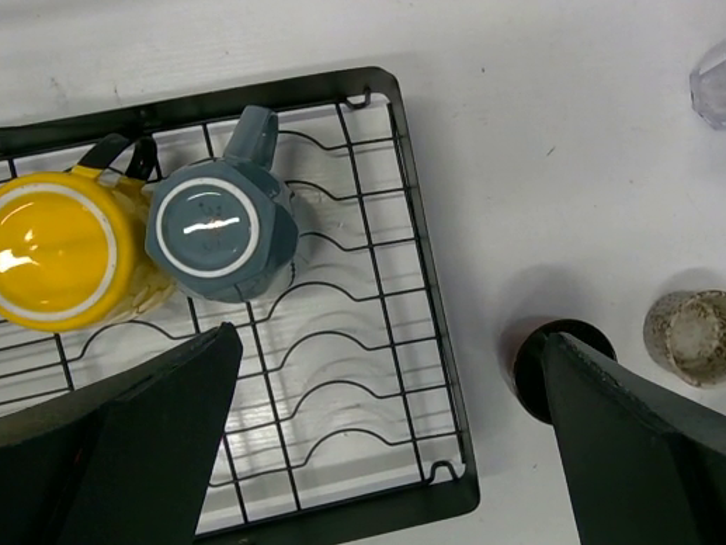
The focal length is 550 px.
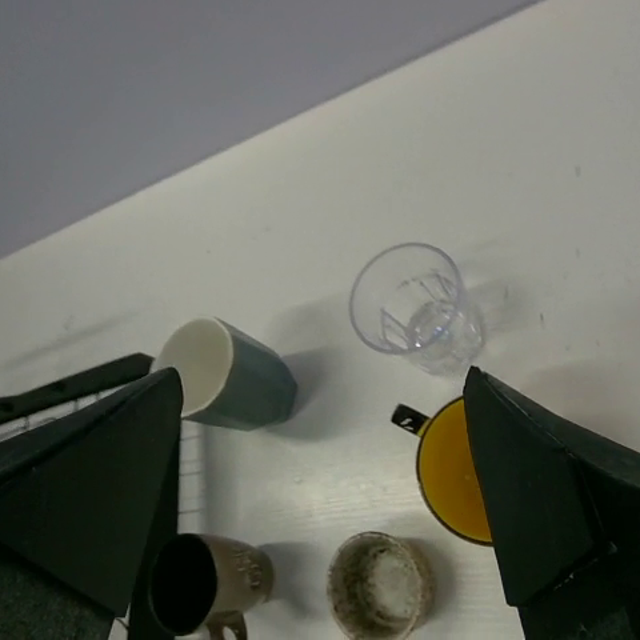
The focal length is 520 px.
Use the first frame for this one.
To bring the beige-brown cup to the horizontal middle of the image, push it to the left.
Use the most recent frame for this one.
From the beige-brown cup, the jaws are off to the right as seen in the photo.
